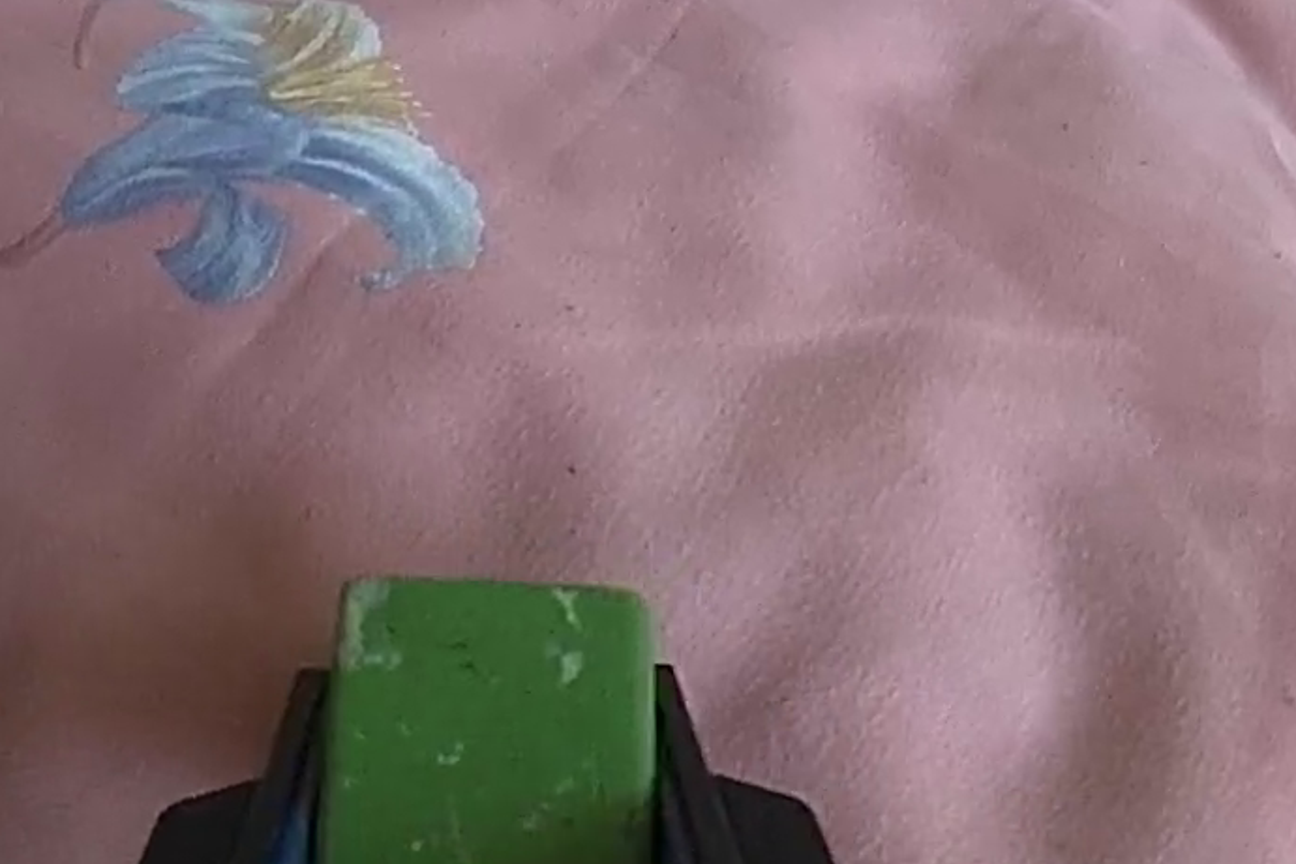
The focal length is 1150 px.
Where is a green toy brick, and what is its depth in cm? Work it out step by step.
Pixel: (488, 711)
Opposite edges: (325, 746), (655, 757)
Size in the image = sqrt((655 - 325)**2 + (757 - 746)**2) = 330 px
Physical size ~ 2.9 cm
Depth = focal length * physical size / size in the image = 1150 * 2.9 / 330 = 10.1 cm
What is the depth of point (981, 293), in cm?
15.5
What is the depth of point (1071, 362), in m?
0.15
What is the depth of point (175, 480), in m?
0.14
